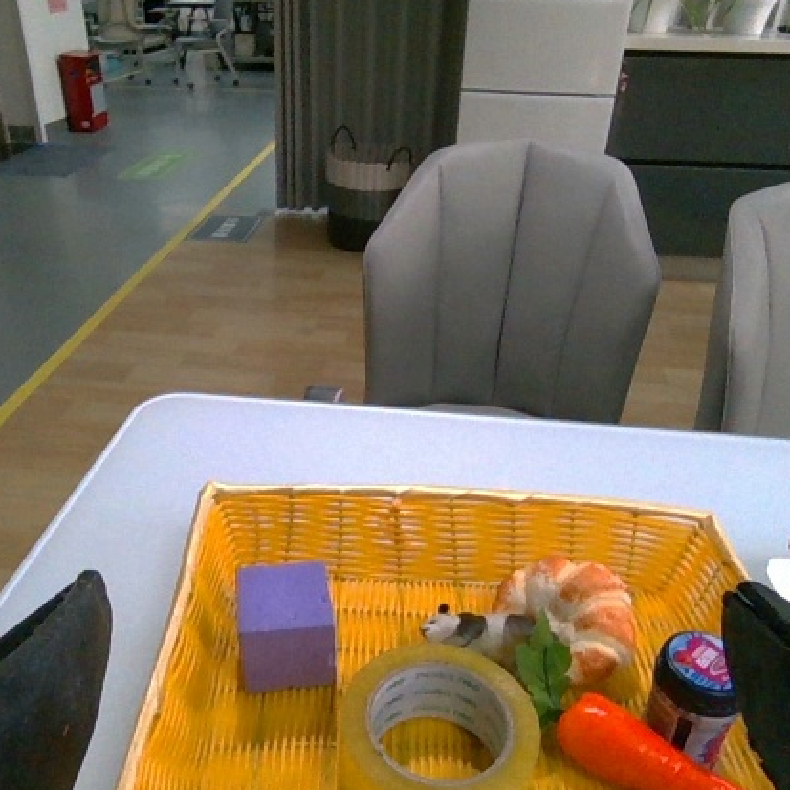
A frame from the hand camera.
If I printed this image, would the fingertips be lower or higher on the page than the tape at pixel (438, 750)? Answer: The fingertips are higher in the image.
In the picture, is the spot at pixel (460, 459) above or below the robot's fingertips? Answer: The spot at pixel (460, 459) appears above the robot's fingertips in the picture.
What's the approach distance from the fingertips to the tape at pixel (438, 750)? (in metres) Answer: Roughly 0.228 m ahead of the tips.
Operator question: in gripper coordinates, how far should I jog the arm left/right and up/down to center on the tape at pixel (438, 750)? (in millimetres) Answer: Move the gripper 52 mm to the right and 323 mm down.
